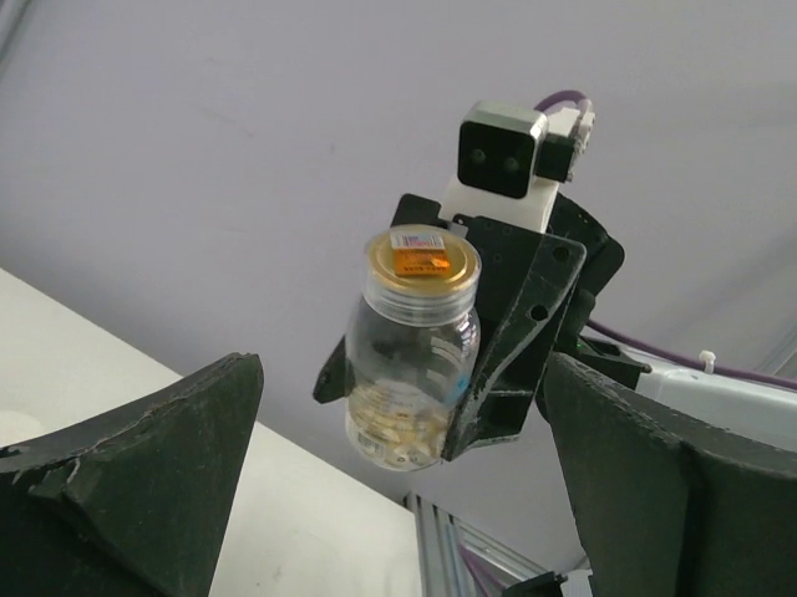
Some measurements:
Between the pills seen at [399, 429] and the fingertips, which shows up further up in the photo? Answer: the fingertips
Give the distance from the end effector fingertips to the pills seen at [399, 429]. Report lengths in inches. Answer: 2
